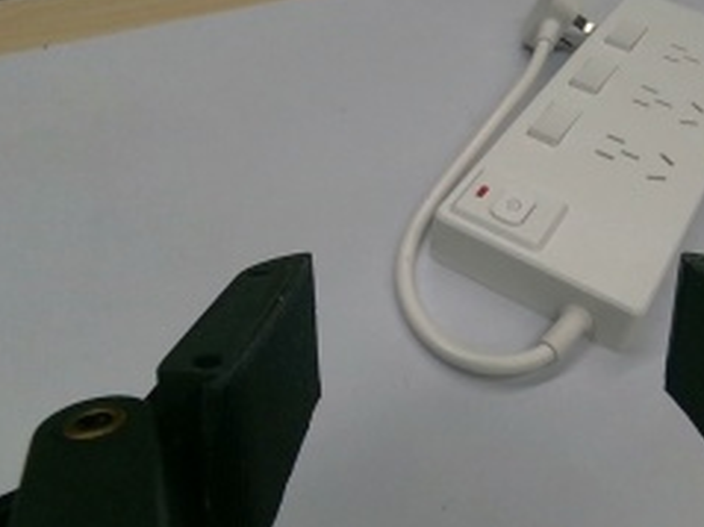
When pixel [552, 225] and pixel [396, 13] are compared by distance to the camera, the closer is pixel [552, 225].
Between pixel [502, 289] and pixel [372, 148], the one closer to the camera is pixel [502, 289].
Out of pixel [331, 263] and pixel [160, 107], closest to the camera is pixel [331, 263].
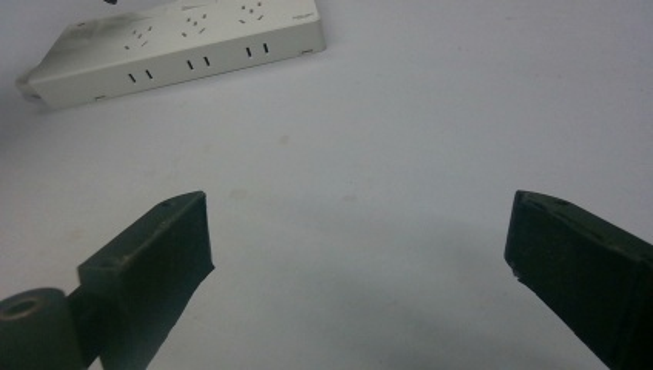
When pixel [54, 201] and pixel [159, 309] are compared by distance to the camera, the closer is pixel [159, 309].
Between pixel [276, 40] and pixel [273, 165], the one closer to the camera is pixel [273, 165].
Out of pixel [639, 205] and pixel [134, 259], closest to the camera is pixel [134, 259].
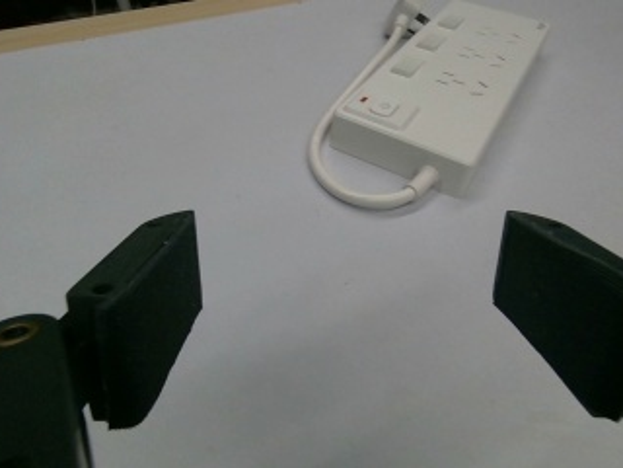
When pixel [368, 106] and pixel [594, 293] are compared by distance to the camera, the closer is pixel [594, 293].
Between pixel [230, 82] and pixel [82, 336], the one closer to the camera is pixel [82, 336].
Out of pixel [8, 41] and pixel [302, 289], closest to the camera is pixel [302, 289].
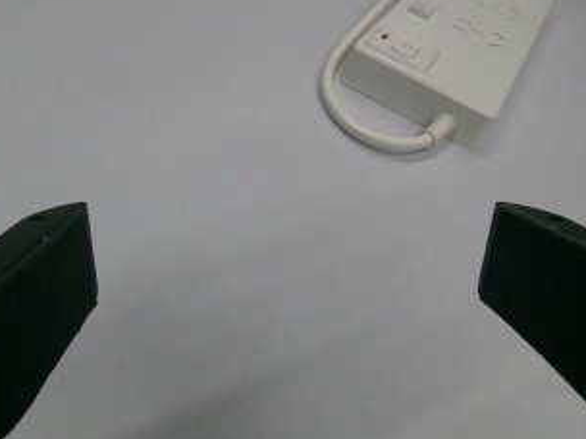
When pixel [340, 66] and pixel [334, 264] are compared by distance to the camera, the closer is pixel [334, 264].
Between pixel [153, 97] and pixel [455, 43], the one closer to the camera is pixel [153, 97].
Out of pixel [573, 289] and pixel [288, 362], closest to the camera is pixel [573, 289].
